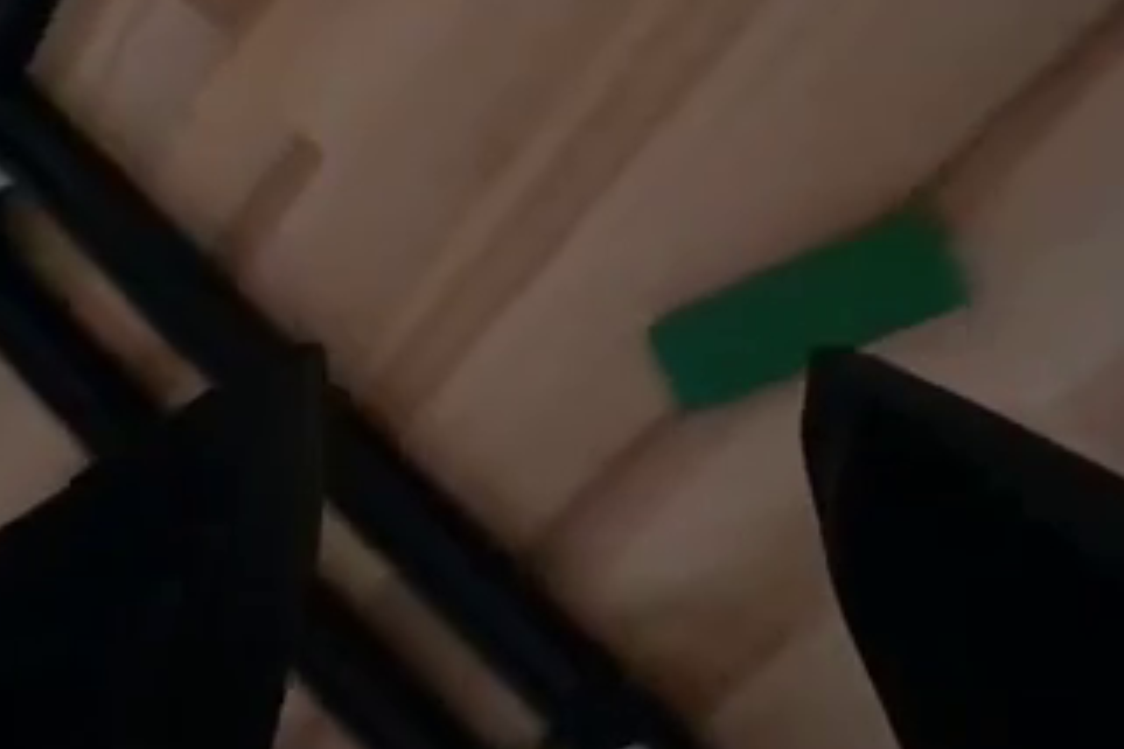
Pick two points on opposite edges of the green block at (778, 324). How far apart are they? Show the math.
Physical size ~ 7.4 cm
Opposite edges: (664, 377), (953, 244)
Size in pixels = sqrt((953 - 664)**2 + (377 - 244)**2) = 318 px
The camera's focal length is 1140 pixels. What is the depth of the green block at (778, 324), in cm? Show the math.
Distance = focal length * physical size / size in pixels = 1140 * 7.4 / 318 = 26.5 cm
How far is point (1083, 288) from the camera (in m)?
0.252
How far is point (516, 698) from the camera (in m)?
0.309
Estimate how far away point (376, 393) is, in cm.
33.0
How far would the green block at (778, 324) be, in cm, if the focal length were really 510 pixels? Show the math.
Distance = focal length * physical size / size in pixels = 510 * 7.4 / 318 = 11.9 cm
